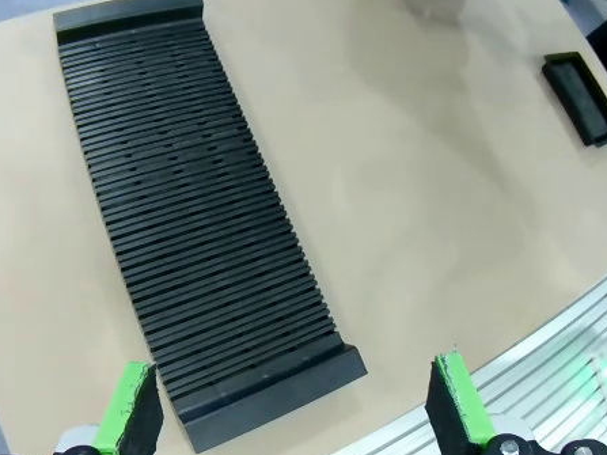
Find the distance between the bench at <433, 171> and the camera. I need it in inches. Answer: Maybe 24.6 in.
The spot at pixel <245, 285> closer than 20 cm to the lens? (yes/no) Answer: No.
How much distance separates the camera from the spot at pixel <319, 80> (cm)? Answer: Roughly 61.2 cm from the viewpoint.
